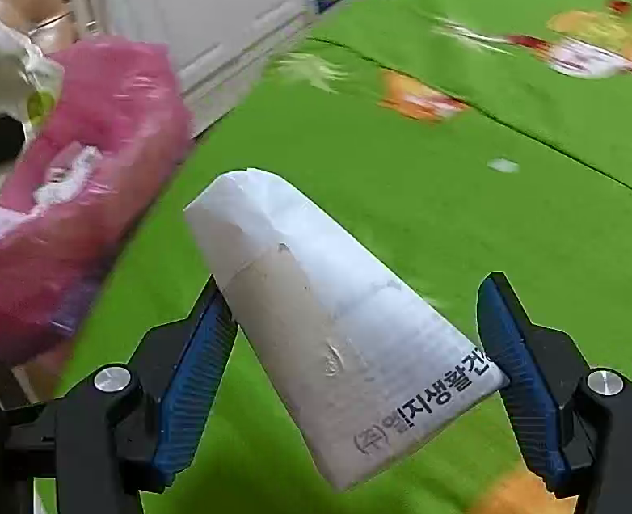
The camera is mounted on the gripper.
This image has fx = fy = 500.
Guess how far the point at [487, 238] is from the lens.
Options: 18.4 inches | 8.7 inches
8.7 inches
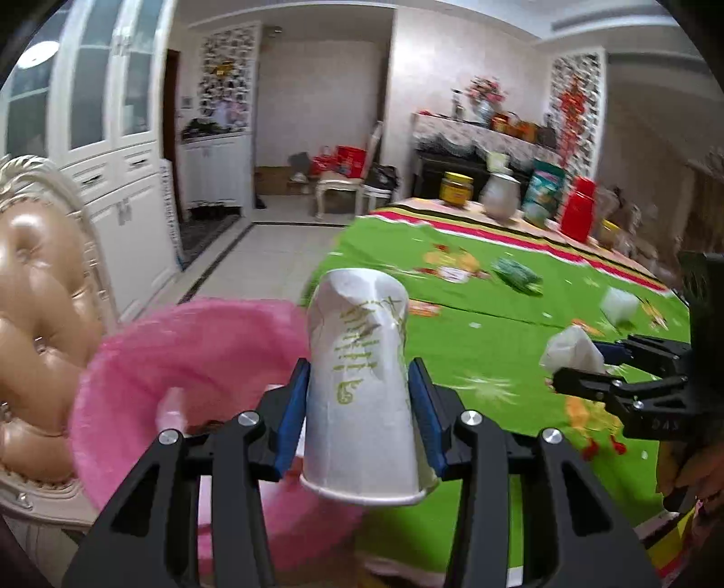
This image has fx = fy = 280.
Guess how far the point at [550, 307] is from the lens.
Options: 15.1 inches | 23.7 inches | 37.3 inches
15.1 inches
